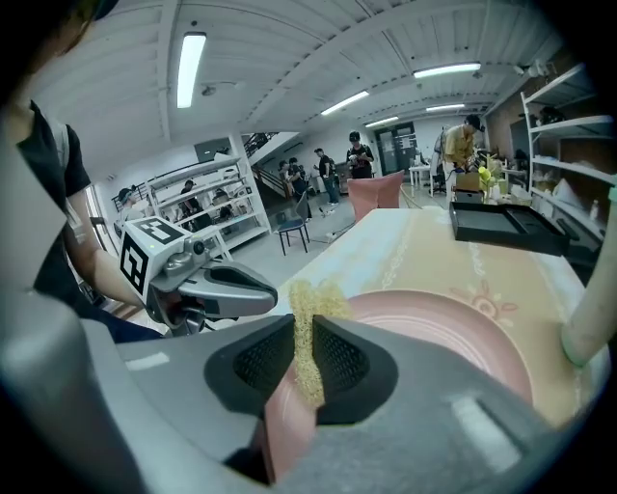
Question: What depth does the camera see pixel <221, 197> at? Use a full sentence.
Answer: Relative to the camera, pixel <221, 197> sits at a depth of 272.6 centimeters.

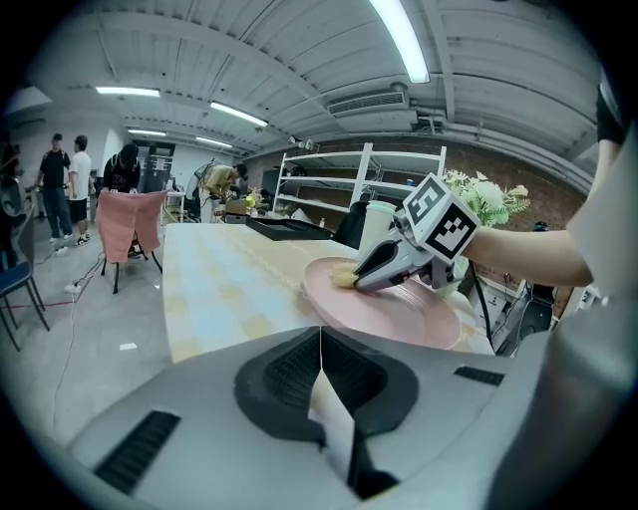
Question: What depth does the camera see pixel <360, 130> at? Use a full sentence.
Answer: Relative to the camera, pixel <360, 130> sits at a depth of 228.9 centimeters.

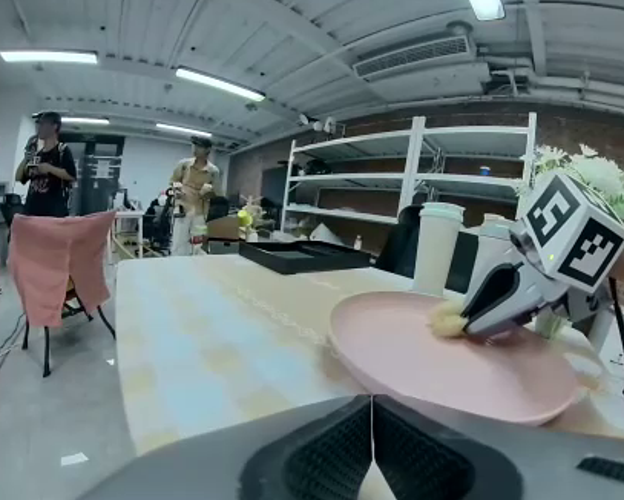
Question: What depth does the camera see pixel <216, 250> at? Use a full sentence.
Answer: Relative to the camera, pixel <216, 250> sits at a depth of 118.5 centimeters.

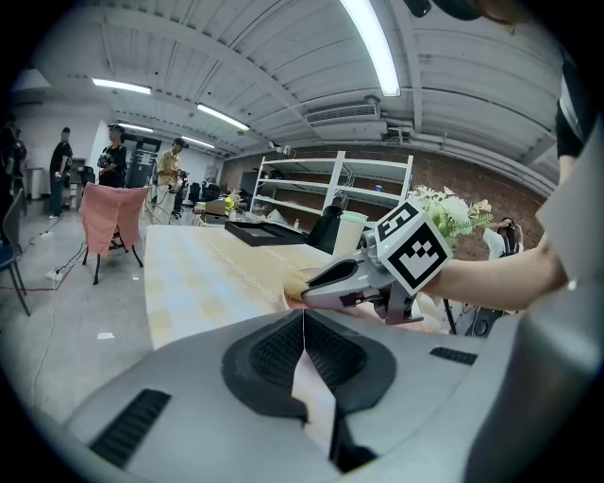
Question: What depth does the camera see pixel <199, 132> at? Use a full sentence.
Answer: Relative to the camera, pixel <199, 132> sits at a depth of 353.5 centimeters.

